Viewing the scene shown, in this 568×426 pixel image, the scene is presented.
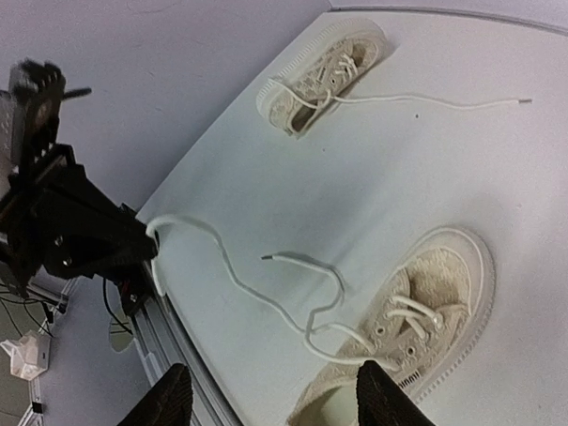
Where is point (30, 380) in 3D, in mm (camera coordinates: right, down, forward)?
(-676, 451, 598)

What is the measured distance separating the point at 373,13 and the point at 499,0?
0.286m

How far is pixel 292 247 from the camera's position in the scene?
1.338 ft

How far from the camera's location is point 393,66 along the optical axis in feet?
1.580

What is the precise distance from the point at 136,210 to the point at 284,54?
511mm

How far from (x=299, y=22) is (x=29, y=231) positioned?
792 millimetres

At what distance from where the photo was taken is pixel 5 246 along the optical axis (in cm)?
13.2

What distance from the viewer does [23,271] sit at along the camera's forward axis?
151 millimetres

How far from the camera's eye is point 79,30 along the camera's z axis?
1.548 feet

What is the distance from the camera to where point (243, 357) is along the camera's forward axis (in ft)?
1.189

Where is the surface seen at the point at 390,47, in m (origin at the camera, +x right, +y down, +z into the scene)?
(0.193, -0.299, 0.513)

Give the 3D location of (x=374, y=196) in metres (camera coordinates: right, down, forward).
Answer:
(0.109, -0.020, 0.380)

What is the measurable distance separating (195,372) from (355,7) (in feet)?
2.738

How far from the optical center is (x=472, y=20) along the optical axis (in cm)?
43.6

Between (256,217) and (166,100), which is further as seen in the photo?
(166,100)

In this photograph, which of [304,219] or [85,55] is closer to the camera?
[304,219]

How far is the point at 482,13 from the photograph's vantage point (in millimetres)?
442

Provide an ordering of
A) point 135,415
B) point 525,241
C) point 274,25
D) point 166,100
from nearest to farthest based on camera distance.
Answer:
point 135,415
point 525,241
point 166,100
point 274,25

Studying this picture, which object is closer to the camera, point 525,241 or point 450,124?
point 525,241

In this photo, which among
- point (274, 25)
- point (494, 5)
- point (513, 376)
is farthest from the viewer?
point (274, 25)

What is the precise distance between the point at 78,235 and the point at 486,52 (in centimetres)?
55.4

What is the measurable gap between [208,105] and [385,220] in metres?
0.521

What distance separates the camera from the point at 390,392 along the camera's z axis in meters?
0.072
